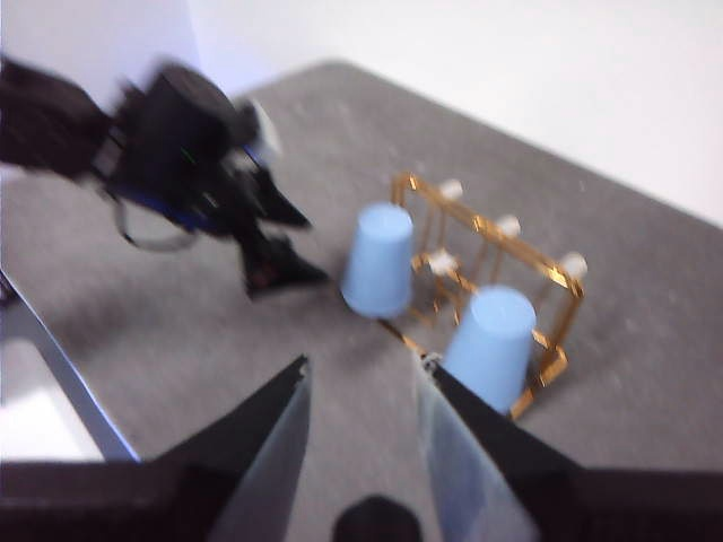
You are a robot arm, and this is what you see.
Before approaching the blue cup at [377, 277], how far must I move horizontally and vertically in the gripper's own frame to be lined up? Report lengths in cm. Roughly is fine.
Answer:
right 1 centimeter, down 13 centimeters
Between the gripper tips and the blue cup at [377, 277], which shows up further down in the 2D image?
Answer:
the gripper tips
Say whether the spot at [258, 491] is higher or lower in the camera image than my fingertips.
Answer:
lower
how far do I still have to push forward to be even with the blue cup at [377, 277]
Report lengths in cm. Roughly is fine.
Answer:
39 centimeters
